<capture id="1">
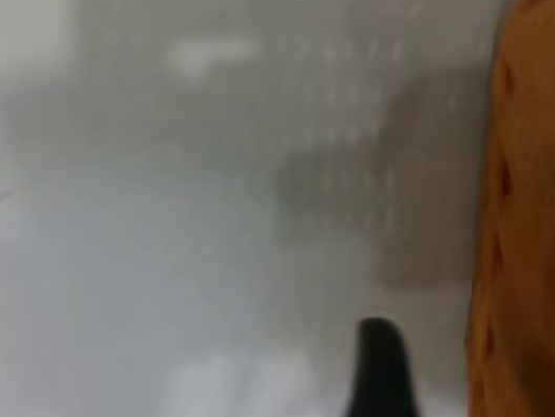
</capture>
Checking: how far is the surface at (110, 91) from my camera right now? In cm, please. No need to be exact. 14
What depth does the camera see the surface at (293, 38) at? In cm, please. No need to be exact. 15
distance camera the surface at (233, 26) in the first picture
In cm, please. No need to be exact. 14
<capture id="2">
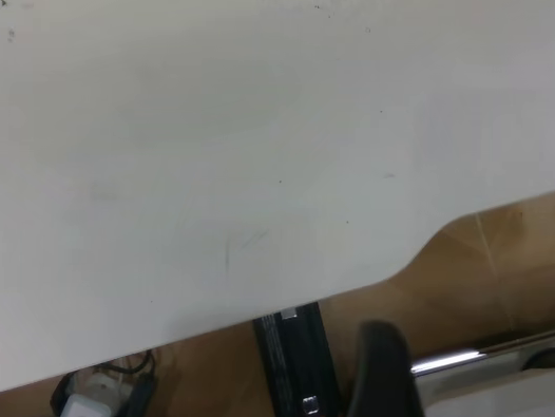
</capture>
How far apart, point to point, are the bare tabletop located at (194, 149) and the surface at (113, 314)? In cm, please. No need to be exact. 11
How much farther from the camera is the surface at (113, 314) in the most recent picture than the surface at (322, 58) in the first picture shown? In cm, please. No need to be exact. 24
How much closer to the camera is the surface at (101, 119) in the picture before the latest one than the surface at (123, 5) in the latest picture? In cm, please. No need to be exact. 27
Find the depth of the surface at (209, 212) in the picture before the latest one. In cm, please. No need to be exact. 16
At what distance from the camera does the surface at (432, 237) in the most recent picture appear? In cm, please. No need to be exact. 40
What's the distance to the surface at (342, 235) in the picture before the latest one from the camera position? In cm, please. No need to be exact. 17
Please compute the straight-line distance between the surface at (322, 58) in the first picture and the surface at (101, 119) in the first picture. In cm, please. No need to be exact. 5
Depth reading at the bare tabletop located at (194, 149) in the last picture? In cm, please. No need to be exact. 40
